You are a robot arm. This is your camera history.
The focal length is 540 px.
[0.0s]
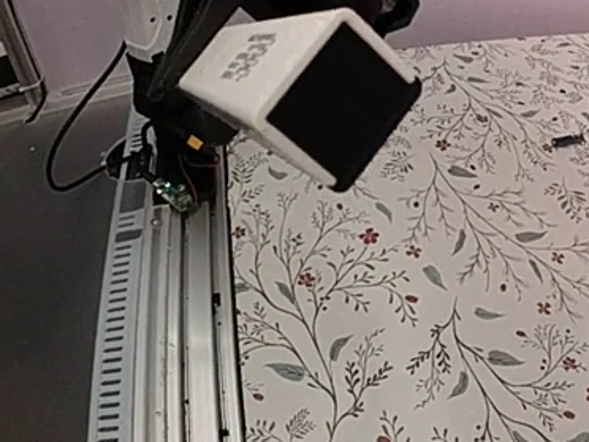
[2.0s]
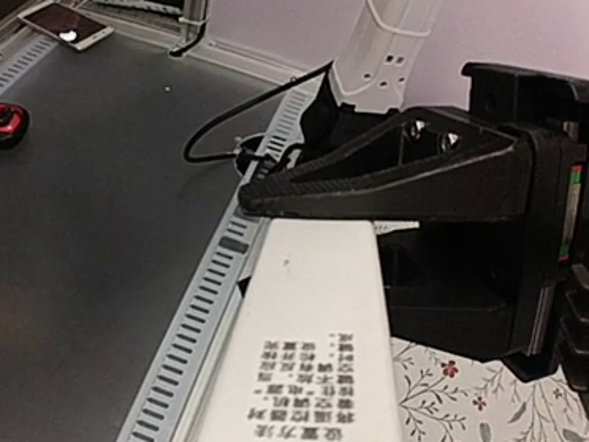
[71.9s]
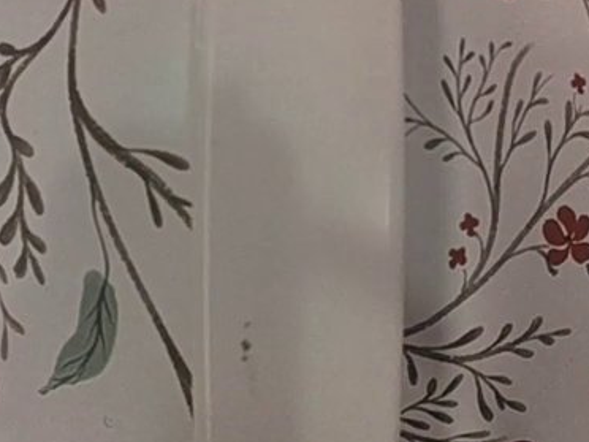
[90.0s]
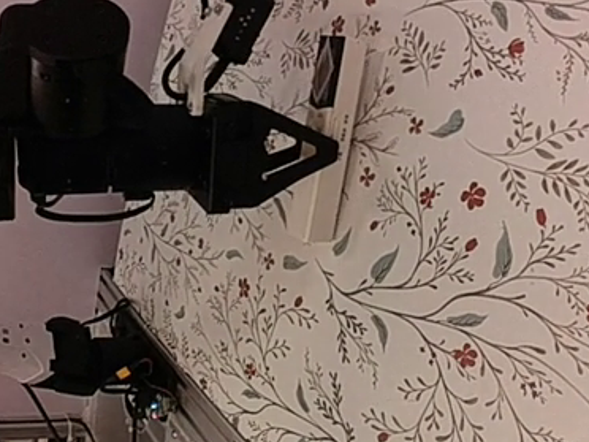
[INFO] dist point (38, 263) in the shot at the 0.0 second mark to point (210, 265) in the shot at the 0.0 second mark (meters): 0.19
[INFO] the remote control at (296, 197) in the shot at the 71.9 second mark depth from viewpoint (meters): 0.07
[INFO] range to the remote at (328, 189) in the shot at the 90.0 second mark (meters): 0.40
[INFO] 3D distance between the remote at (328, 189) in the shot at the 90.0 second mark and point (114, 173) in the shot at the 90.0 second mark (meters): 0.16
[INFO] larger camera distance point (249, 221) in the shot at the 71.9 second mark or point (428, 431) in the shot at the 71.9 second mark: point (428, 431) in the shot at the 71.9 second mark
